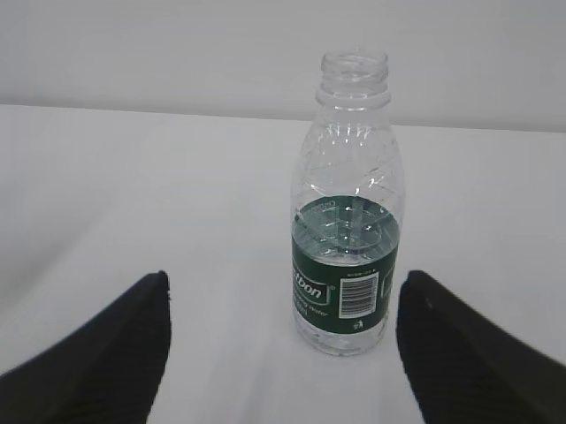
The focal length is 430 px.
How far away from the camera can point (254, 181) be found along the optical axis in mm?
433

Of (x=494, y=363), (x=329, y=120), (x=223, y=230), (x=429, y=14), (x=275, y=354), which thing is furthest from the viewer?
(x=429, y=14)

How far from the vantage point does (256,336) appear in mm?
277

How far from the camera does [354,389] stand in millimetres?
244

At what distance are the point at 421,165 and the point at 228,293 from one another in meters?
0.247

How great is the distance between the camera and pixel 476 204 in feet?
1.261

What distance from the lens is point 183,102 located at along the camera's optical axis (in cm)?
59.0

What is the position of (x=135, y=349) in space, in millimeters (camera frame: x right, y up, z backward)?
(-31, -32, -91)

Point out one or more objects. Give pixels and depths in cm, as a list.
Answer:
- bottle (346, 221): 20.6 cm

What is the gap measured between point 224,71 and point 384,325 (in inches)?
15.76

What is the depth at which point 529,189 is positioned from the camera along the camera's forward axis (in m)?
0.400

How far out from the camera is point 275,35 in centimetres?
51.4

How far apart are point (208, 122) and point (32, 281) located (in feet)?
0.958

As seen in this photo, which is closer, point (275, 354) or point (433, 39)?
point (275, 354)

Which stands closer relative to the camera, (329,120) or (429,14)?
(329,120)

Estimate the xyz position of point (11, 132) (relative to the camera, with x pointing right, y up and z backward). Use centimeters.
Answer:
(-34.6, 8.0, -55.2)

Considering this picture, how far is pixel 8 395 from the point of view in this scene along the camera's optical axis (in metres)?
0.066

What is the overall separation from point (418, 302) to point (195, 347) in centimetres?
20.5
